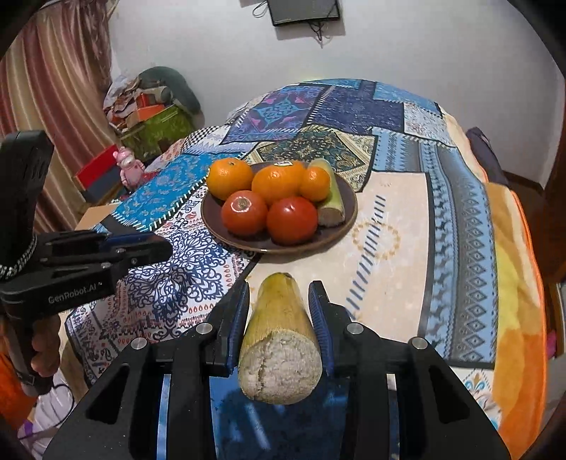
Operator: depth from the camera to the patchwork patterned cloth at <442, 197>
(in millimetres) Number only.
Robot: 204
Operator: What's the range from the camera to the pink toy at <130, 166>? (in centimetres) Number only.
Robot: 82.1
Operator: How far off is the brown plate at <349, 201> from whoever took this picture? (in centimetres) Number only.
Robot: 25.0
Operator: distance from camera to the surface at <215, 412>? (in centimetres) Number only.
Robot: 11.6
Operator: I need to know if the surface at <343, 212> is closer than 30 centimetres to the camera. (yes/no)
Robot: Yes
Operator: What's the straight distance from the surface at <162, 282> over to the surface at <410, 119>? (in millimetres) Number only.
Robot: 542
